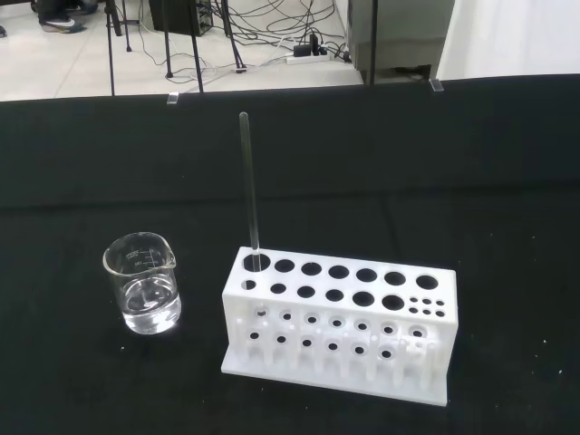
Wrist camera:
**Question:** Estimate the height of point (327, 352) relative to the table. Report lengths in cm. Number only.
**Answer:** 3.3

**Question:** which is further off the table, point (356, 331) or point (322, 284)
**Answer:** point (322, 284)

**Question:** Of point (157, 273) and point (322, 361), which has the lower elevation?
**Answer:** point (322, 361)

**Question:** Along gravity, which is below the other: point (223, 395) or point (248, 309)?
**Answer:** point (223, 395)

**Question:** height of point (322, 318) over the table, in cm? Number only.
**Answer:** 7.4

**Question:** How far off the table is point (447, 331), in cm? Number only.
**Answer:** 7.9

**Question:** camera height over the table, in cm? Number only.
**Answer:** 50.0

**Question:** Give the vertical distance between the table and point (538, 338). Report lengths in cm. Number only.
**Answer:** 0.0

